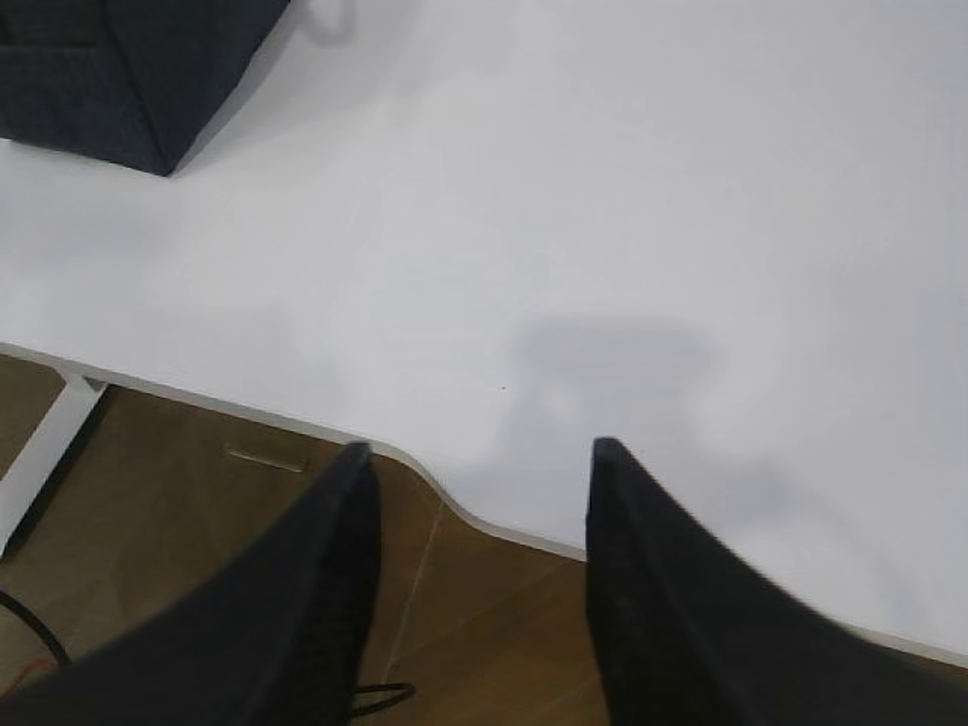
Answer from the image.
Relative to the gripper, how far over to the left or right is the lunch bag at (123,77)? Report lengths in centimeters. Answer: Left 18.0 cm.
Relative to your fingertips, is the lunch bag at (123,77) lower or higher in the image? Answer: Higher.
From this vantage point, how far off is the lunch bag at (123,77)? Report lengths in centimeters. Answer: Approx. 39.1 cm.
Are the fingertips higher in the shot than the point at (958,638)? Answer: Yes.
